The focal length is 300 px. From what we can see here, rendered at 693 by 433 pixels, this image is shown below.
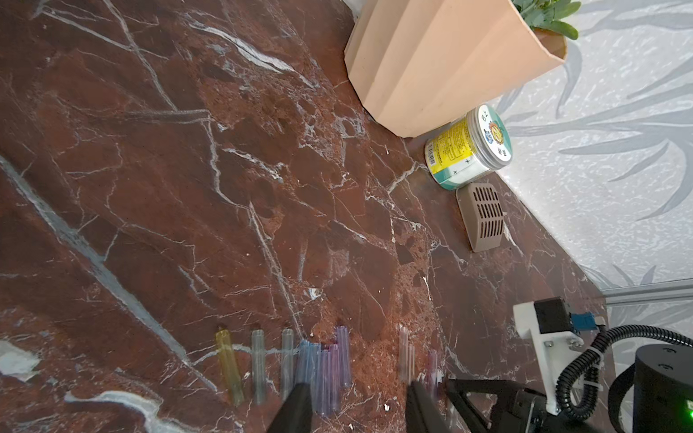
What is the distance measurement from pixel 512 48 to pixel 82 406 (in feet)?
1.257

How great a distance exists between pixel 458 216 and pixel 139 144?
38.4 centimetres

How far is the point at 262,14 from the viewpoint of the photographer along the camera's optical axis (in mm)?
330

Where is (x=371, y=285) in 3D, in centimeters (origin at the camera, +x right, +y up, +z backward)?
(2.6, -6.7, -30.7)

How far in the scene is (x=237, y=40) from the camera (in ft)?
0.987

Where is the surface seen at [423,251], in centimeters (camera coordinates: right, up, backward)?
(9.7, -4.1, -37.1)

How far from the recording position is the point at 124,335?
186 mm

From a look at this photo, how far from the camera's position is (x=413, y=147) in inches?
16.63

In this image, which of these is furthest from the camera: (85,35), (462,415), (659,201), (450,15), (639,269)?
(639,269)

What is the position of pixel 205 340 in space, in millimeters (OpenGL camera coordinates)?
(-97, -81, -210)

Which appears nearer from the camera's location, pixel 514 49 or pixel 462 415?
pixel 514 49

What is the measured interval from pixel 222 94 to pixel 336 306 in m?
0.205

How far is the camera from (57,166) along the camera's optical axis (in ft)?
0.633

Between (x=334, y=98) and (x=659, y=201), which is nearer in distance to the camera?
(x=334, y=98)

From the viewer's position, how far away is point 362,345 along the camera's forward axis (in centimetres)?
27.9

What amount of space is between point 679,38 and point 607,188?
25.5 cm

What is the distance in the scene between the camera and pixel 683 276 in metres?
0.646

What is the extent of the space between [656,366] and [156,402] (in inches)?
12.23

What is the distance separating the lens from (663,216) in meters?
0.556

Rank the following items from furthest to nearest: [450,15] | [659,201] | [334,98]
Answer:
[659,201], [334,98], [450,15]

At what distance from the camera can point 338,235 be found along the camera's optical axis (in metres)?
0.302

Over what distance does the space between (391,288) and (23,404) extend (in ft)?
0.890
